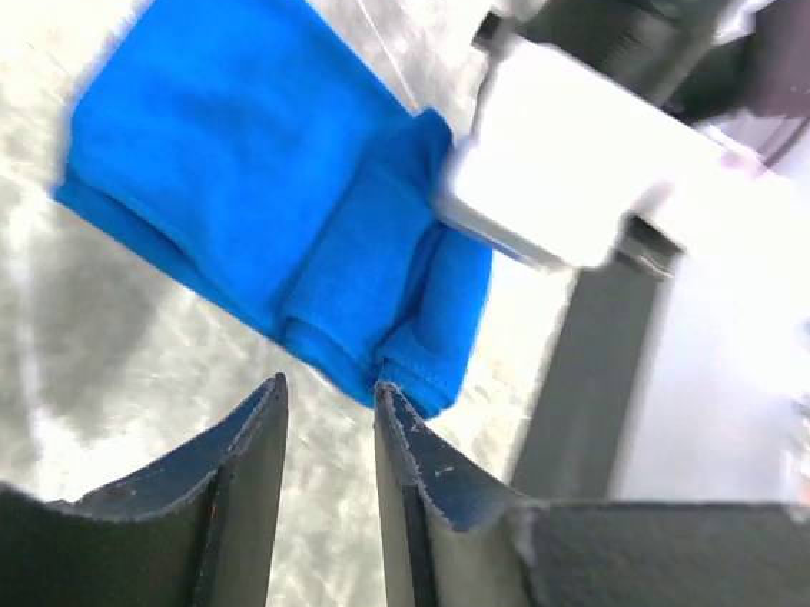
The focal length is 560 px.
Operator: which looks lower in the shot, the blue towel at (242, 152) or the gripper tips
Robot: the gripper tips
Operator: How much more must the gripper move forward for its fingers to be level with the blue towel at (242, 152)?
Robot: ~5.7 inches
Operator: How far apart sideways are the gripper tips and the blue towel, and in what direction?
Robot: left: 1.9 inches
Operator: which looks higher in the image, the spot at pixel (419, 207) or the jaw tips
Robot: the spot at pixel (419, 207)
